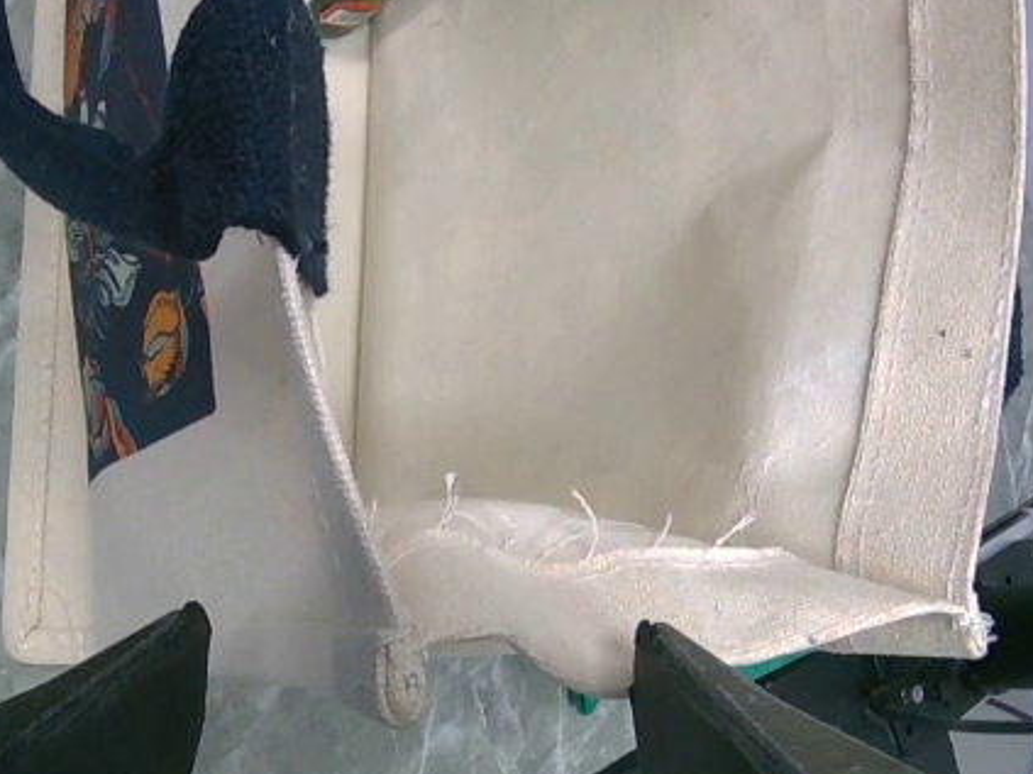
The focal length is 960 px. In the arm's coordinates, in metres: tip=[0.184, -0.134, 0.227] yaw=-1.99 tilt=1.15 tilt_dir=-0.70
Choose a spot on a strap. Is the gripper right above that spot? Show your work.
Strap: at (240, 152)
Where the gripper would land: (112, 673)
Offset right in the image ≈ -0.040 m, ignoring height (the point only appears right of the landing spot because of the viewpoint)
Offset up in the image ≈ 0.058 m
Image right, in the arm's axes = (cos(yaw), sin(yaw)) = (cos(-1.99), sin(-1.99)) = (-0.407, -0.913)
Image up, in the arm's axes = (-sin(yaw), cos(yaw)) = (0.913, -0.407)
Move = offset right · image right + offset up · image up = -0.040 · (-0.407, -0.913) + 0.058 · (0.913, -0.407) = (0.069, 0.013) m
Goal = tip + move = (0.184, -0.134) + (0.069, 0.013) = (0.253, -0.121) m
Distance to move = √(0.069² + 0.013²) = 0.070 m
Lined up (within 0.02 m)? 0.070 ≥ 0.02, so no
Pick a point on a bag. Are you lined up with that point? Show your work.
Bag: at (650, 352)
Where the gripper would land: (112, 673)
Offset right in the image ≈ 0.117 m
Offset up in the image ≈ 0.095 m
Image right, in the arm's axes = (cos(yaw), sin(yaw)) = (cos(-1.99), sin(-1.99)) = (-0.407, -0.913)
Image up, in the arm's axes = (-sin(yaw), cos(yaw)) = (0.913, -0.407)
Move = offset right · image right + offset up · image up = 0.117 · (-0.407, -0.913) + 0.095 · (0.913, -0.407) = (0.039, -0.145) m
Goal = tip + move = (0.184, -0.134) + (0.039, -0.145) = (0.223, -0.279) m
Distance to move = √(0.039² + (-0.145)²) = 0.150 m
Lined up (within 0.02 m)? 0.150 ≥ 0.02, so no
